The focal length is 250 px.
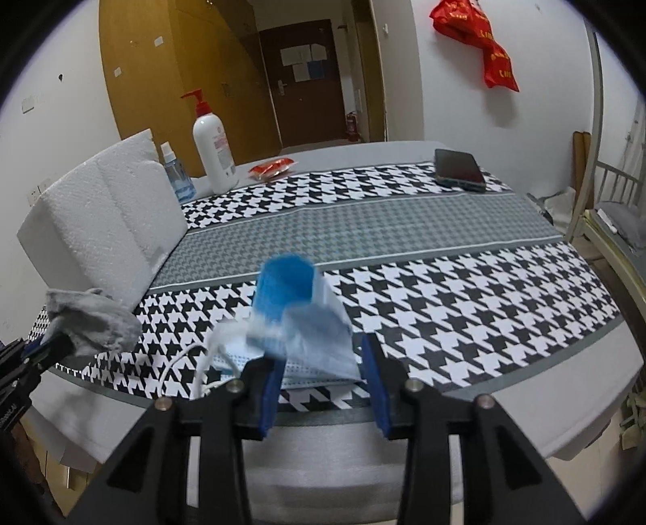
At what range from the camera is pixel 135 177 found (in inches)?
8.07

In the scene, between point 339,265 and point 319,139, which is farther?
point 319,139

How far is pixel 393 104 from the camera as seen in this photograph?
57.11 inches

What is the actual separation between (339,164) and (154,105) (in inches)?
57.18

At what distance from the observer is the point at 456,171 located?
1.023 feet

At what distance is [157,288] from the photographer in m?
0.233

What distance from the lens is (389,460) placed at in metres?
0.099

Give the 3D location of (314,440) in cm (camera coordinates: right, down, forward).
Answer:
(-0.5, 9.1, 11.4)

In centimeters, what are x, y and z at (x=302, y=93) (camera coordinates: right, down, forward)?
(-30.7, -267.2, 293.0)

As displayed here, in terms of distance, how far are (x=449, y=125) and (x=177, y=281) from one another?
141.8 cm

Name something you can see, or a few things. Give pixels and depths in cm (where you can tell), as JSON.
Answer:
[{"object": "red packet", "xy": [270, 167], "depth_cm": 38.4}, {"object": "masks", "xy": [303, 323]}, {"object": "small spray bottle", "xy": [175, 173], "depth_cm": 39.3}, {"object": "white pump bottle", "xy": [212, 149], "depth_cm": 34.2}, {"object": "foam box", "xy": [101, 234]}, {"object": "phone", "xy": [460, 169], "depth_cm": 31.6}]

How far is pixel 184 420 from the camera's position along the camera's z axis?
62 mm

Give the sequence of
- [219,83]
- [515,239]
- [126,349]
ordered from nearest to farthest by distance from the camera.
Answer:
1. [126,349]
2. [515,239]
3. [219,83]

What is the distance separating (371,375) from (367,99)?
2.874 m

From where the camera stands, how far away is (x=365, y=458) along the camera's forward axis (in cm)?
10.2

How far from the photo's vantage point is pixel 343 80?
2.788 metres

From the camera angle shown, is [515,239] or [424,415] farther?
[515,239]

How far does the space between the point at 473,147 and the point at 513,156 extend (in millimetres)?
341
